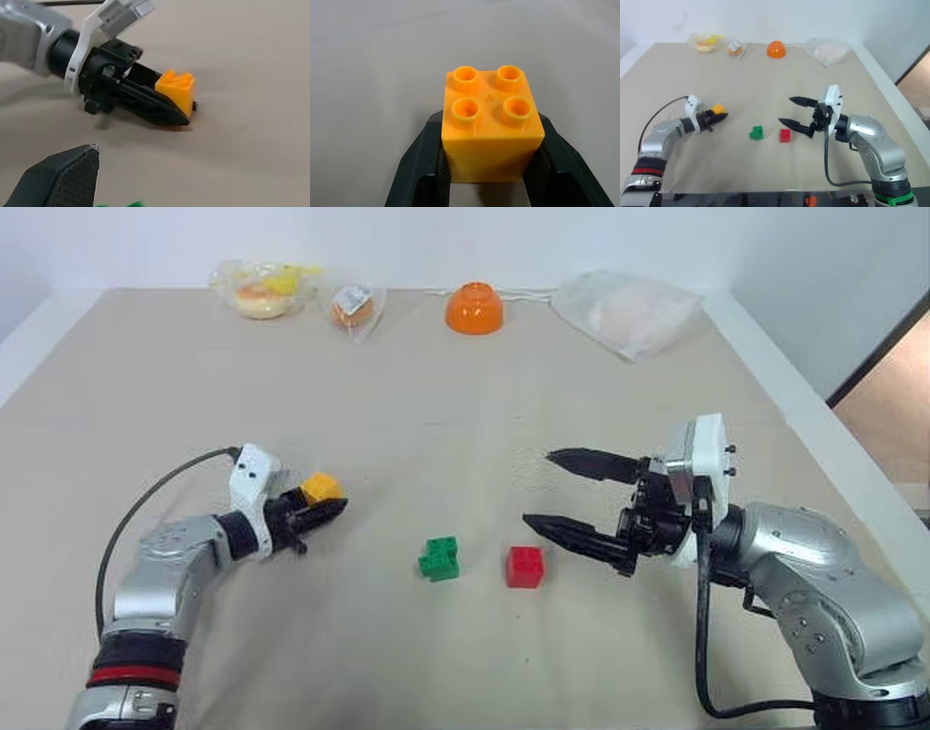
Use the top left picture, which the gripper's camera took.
the held yellow-orange cube at column 174, row 88 how wide
Reply in plain English.
Something like 1.4 in.
What's the depth to the held yellow-orange cube at column 174, row 88? Reply in plain English.
Close to 13.7 in.
